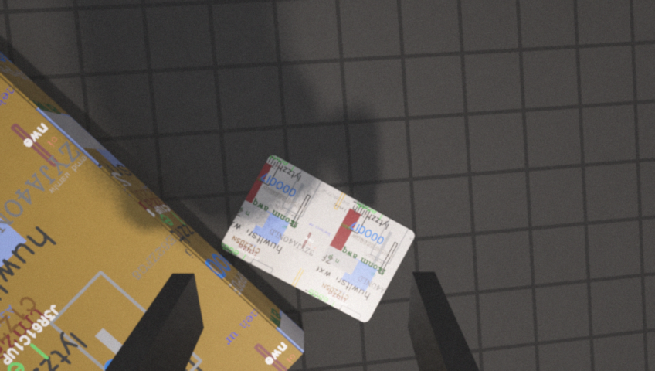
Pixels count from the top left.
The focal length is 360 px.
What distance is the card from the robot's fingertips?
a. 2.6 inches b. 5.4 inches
a. 2.6 inches
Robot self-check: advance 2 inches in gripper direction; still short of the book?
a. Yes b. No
b. No
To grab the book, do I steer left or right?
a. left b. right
a. left
